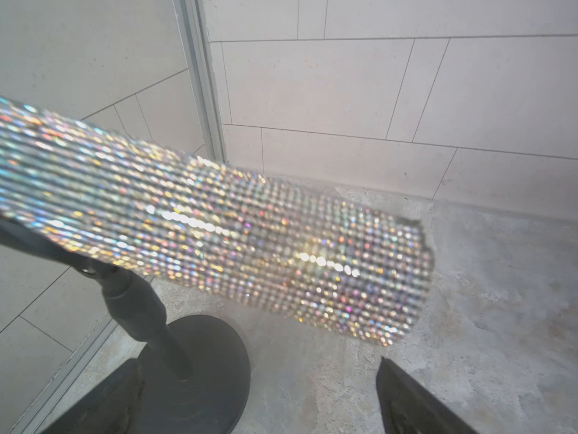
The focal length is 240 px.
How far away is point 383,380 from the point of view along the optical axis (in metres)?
0.092

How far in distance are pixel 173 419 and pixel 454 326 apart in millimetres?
279

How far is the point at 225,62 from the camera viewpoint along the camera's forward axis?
41.0cm

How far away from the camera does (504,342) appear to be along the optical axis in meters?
0.255

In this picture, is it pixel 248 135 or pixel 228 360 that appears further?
pixel 248 135

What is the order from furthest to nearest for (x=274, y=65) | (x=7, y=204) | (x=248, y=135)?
(x=248, y=135)
(x=274, y=65)
(x=7, y=204)

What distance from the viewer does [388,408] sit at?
87 millimetres

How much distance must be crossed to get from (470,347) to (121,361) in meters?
0.349

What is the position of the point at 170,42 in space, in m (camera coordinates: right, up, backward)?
(-0.156, 0.213, -0.308)

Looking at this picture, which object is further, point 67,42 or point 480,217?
point 480,217

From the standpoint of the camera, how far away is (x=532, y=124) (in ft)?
1.183

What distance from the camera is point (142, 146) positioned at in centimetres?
7.5

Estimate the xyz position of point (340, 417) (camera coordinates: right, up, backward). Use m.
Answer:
(0.042, -0.157, -0.204)

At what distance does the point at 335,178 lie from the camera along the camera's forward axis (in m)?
0.471

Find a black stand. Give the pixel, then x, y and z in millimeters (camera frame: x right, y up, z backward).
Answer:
[208, 357], at (-77, -124, -217)

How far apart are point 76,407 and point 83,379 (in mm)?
246

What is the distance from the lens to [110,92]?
0.811 ft

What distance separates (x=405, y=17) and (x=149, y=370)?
0.481 metres
